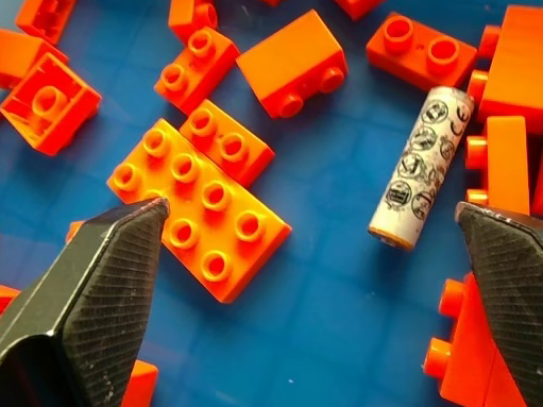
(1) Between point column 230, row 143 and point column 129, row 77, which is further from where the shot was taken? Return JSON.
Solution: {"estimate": "point column 129, row 77"}
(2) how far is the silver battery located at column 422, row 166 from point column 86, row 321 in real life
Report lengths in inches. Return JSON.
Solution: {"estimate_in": 4}
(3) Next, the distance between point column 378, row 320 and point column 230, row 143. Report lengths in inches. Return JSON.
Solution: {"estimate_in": 3}
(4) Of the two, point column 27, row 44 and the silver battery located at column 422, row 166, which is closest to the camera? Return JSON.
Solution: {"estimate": "silver battery located at column 422, row 166"}
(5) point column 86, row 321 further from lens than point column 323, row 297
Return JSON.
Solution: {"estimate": false}
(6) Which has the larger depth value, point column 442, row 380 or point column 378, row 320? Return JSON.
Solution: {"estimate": "point column 378, row 320"}
